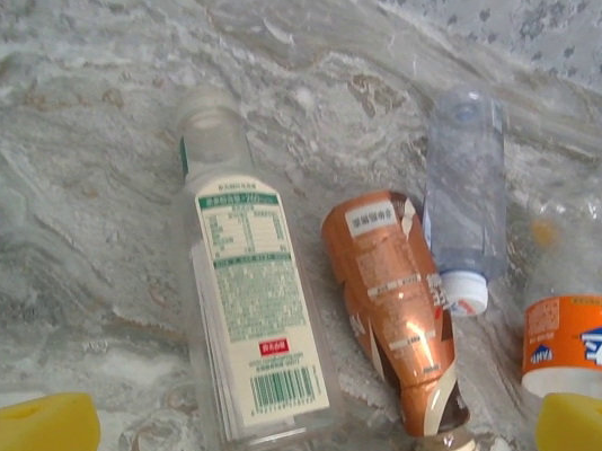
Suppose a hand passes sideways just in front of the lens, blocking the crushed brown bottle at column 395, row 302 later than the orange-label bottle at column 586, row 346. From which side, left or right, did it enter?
right
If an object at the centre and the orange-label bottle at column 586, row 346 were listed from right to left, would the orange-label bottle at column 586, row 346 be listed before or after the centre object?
before
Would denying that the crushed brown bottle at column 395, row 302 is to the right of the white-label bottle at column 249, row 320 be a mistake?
yes
